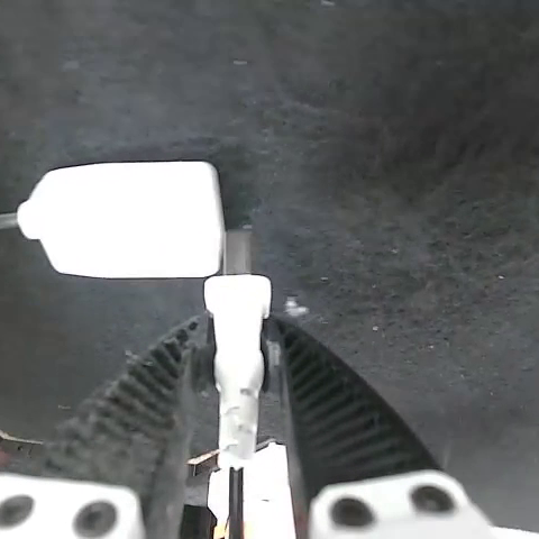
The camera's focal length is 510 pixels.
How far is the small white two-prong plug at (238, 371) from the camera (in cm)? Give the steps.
Physical size ≈ 4.6 cm
Opposite edges: (238, 275), (238, 468)
Size in the image = 468 - 275 = 193 px
Distance = focal length * physical size / size in the image = 510 * 4.6 / 193 = 12.2 cm
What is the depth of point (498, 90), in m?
0.129
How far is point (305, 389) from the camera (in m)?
0.105
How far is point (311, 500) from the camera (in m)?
0.077
